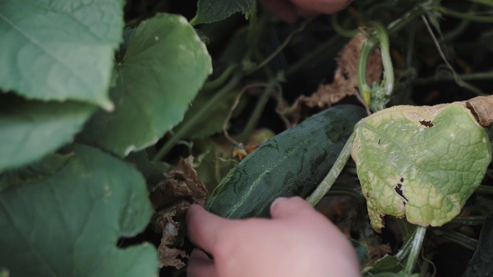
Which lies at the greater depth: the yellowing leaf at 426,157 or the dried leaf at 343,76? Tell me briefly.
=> The farther one is the dried leaf.
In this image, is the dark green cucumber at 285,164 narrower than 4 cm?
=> no
